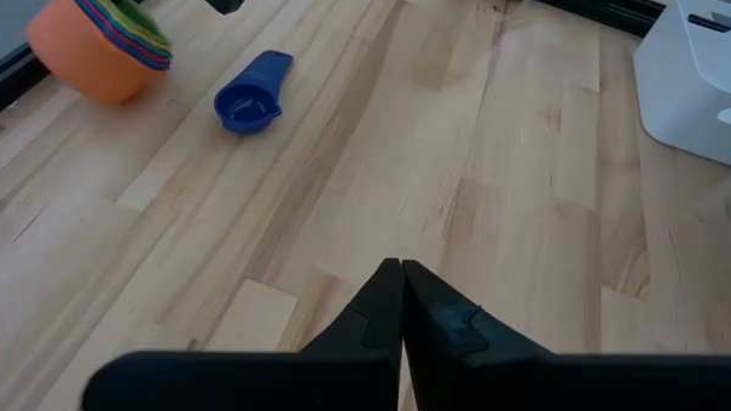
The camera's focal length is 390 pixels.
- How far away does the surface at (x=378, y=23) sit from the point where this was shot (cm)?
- 48.0 cm
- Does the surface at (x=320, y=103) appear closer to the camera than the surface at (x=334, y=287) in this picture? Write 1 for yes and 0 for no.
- 0
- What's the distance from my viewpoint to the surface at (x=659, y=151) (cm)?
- 43.4 cm
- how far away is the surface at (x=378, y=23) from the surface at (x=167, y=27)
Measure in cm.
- 23.6 cm
